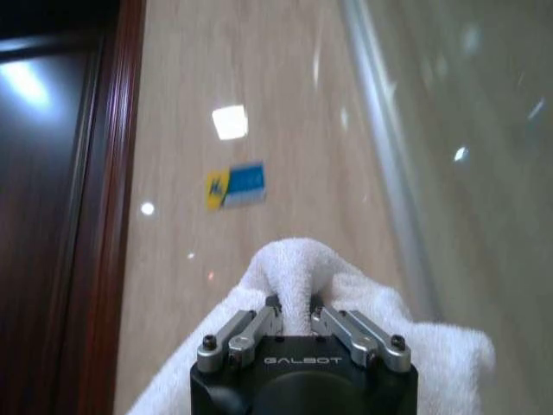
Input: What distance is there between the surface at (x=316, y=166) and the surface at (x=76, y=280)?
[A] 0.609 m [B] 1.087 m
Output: A
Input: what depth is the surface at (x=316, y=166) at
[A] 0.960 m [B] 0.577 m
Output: B
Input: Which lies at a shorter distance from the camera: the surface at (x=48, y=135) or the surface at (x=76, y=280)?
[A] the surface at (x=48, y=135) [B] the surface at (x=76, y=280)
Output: B
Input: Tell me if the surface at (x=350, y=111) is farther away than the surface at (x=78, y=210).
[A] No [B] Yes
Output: A
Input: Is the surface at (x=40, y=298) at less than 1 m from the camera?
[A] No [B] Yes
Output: B
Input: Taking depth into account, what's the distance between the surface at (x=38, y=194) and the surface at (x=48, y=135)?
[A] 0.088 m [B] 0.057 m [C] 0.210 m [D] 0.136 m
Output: D
